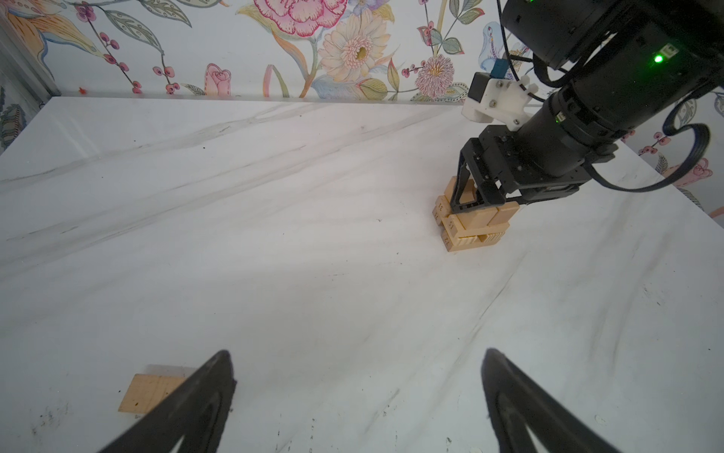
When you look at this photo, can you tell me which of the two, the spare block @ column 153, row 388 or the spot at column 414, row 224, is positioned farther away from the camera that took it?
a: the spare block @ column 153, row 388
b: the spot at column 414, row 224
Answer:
b
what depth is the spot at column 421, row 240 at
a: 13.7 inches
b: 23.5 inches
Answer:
a
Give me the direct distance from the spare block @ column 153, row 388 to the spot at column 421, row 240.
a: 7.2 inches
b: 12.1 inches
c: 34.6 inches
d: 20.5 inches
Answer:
b
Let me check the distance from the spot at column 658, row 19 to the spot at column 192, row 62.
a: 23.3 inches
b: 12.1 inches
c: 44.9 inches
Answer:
a
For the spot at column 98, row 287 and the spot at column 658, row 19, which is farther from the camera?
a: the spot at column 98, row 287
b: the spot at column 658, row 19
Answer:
a
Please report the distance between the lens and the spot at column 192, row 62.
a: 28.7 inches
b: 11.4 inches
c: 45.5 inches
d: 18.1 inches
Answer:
d
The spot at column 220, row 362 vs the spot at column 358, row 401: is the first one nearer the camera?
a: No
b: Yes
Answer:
b
